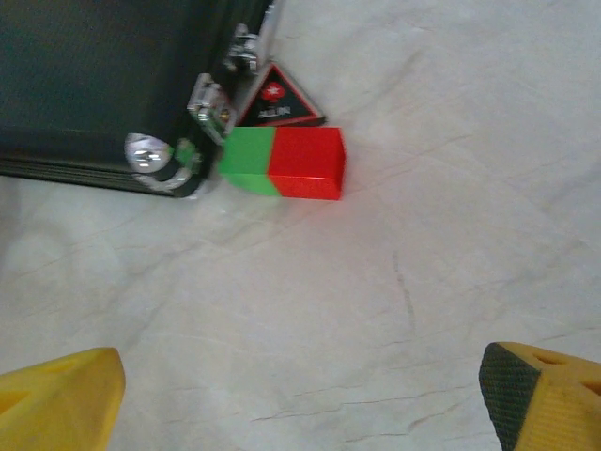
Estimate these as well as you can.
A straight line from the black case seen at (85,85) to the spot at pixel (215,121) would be 7.6 cm long.
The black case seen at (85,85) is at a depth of 20.9 cm.
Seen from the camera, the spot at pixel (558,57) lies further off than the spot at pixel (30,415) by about 15.6 cm.
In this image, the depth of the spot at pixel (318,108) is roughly 24.7 cm.
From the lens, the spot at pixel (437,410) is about 18.0 cm away.
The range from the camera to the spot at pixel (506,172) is 20.6 cm.
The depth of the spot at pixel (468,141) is 21.7 cm.
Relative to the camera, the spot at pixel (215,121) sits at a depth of 21.9 cm.
